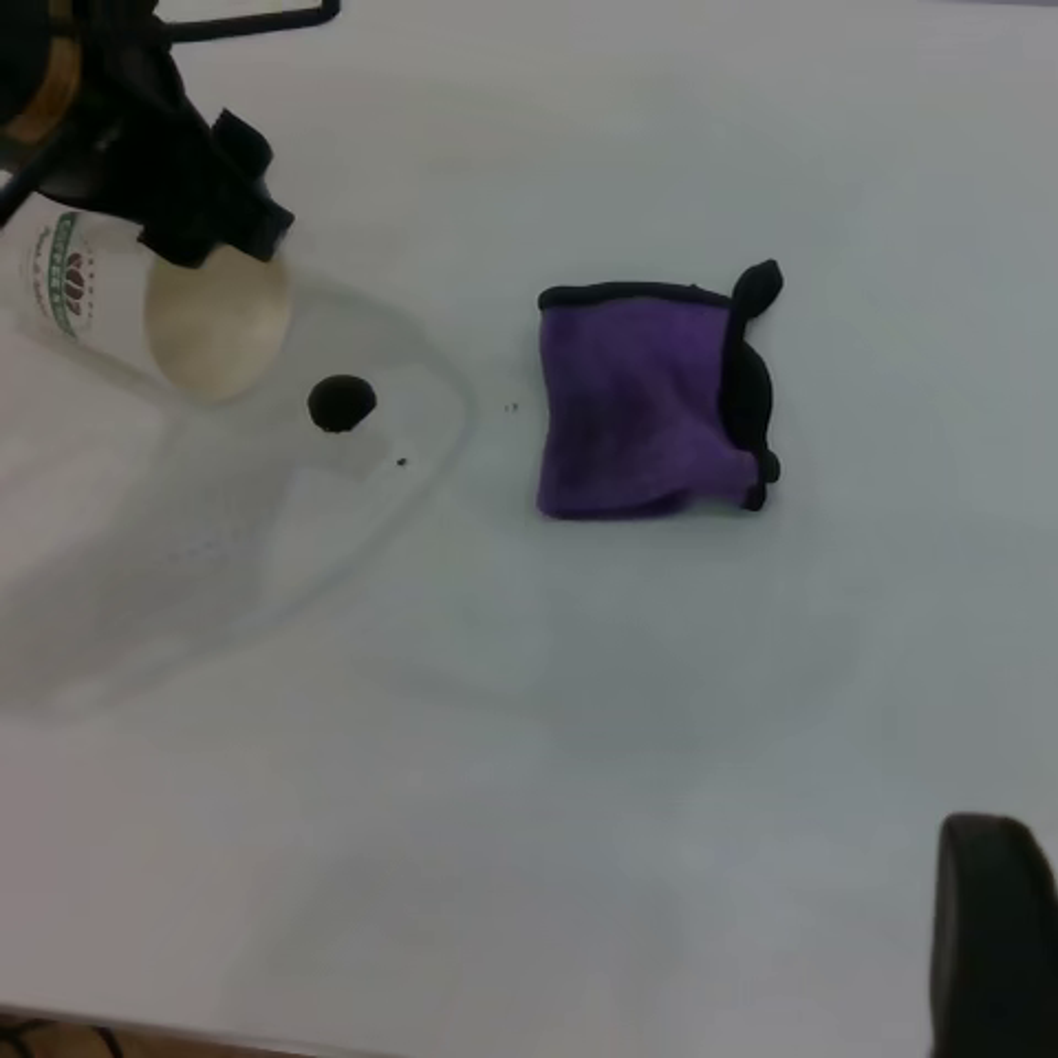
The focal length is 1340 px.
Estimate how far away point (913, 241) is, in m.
0.631
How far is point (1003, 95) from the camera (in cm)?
67.8
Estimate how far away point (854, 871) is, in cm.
47.8
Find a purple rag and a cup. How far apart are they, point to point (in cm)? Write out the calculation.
Purple rag: at (657, 386), depth ≈ 57.5 cm
Cup: at (203, 329), depth ≈ 61.3 cm
Gap across the image ≈ 20.9 cm
Depth gap = 61.3 − 57.5 = 3.8 cm
Total distance = √(gap across the image² + depth gap²) = √(20.9² + 3.8²) = 21.2 cm
